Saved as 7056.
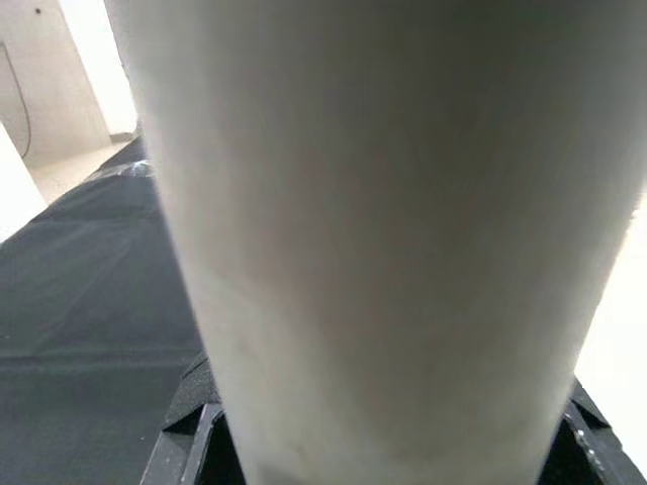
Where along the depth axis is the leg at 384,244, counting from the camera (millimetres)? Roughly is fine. Looking through the camera, the leg at 384,244 is about 42mm away.
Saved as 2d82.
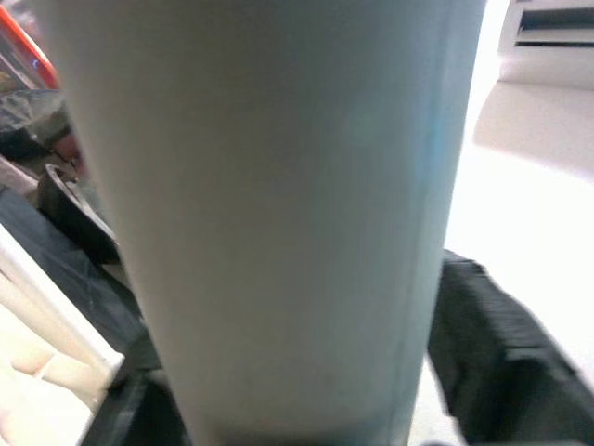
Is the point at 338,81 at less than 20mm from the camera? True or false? false
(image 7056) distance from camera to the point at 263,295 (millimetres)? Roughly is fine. Looking through the camera, the point at 263,295 is about 47mm away.
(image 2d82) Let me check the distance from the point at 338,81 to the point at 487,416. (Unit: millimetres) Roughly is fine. Measured point to point, the point at 338,81 and the point at 487,416 are 59mm apart.
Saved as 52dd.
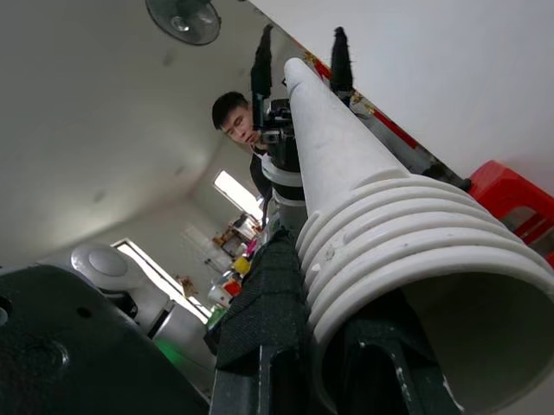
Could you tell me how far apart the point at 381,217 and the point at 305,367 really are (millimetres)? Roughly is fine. The segment joining the point at 381,217 and the point at 305,367 has a length of 31mm.
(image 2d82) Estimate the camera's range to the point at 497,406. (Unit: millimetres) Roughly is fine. The point at 497,406 is at a depth of 63mm.
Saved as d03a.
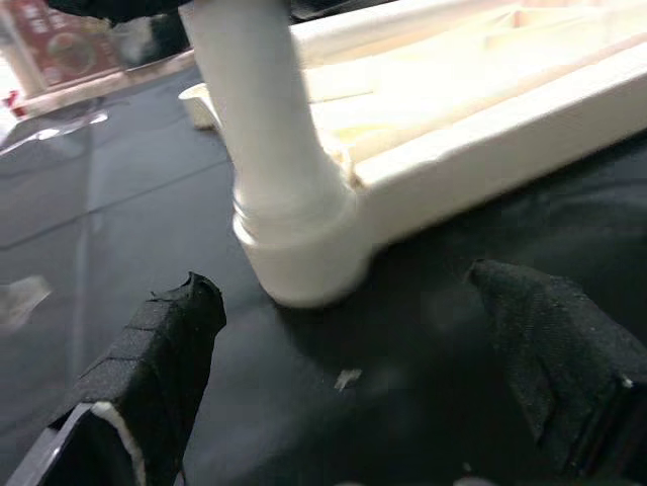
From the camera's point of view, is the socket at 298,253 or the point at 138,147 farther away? For the point at 138,147 versus the socket at 298,253, the deeper object is the point at 138,147.
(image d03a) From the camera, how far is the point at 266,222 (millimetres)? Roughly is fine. From the lens, the point at 266,222 is about 160mm away.
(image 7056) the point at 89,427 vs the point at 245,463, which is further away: Between the point at 89,427 and the point at 245,463, the greater distance from the camera belongs to the point at 89,427.
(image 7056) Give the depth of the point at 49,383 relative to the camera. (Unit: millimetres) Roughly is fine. The point at 49,383 lies at roughly 258mm from the camera.
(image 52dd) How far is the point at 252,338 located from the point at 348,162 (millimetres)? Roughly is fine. A string stretched from the point at 252,338 to the point at 348,162 would measure 60mm.
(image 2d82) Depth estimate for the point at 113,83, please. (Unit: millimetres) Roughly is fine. Seen from the camera, the point at 113,83 lies at a depth of 44mm.
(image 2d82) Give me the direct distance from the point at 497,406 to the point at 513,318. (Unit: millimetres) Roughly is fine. The estimated distance from the point at 513,318 to the point at 497,406 is 15mm.
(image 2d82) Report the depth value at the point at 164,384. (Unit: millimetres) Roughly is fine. The camera's distance to the point at 164,384 comes out to 67mm.
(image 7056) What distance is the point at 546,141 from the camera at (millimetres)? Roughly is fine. The camera sees the point at 546,141 at a depth of 38mm.
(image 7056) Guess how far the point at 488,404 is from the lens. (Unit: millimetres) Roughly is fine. Looking through the camera, the point at 488,404 is about 53mm away.
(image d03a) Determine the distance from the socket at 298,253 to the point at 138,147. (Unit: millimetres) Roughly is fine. The vector from the socket at 298,253 to the point at 138,147 has a length of 347mm.
